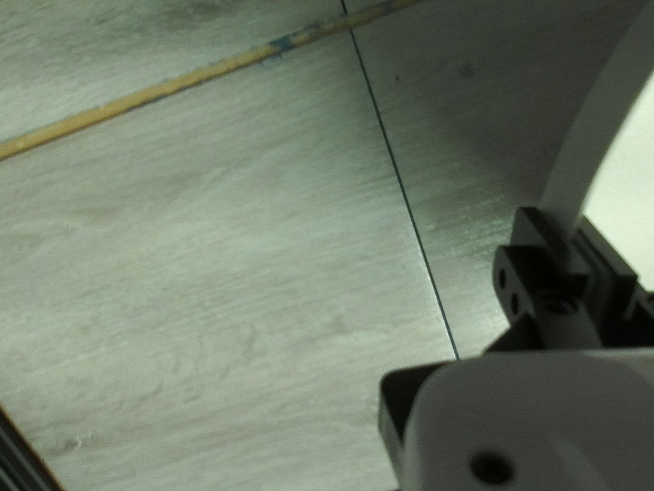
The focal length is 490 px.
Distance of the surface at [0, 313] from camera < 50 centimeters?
Yes.
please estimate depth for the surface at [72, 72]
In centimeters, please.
25.3 centimeters.
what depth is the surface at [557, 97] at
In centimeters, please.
24.9 centimeters.
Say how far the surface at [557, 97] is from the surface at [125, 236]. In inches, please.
9.8 inches.
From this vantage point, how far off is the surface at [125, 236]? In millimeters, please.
285 millimeters.
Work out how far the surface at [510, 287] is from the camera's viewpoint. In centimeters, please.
13.4 centimeters.
